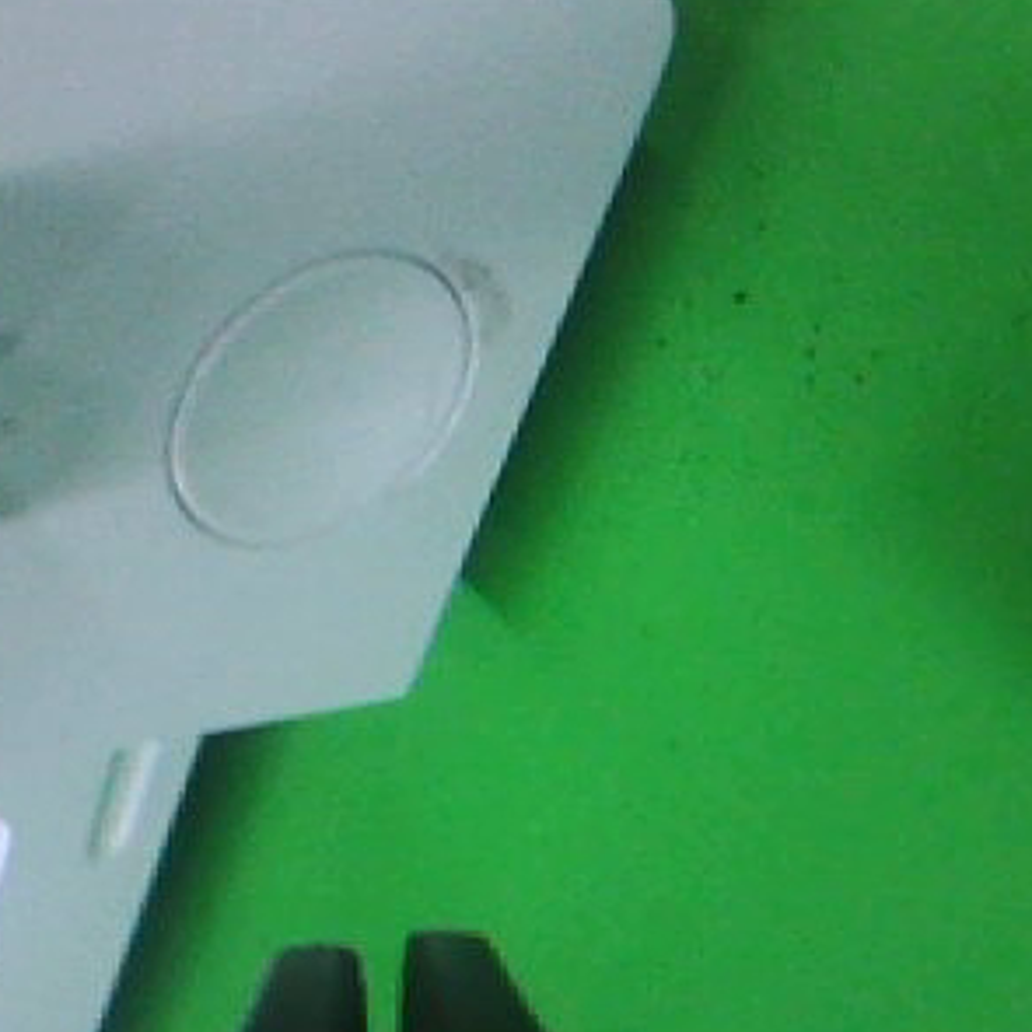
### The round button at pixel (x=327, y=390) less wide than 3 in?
Yep

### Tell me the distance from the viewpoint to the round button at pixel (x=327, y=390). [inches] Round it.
That's 6 in.

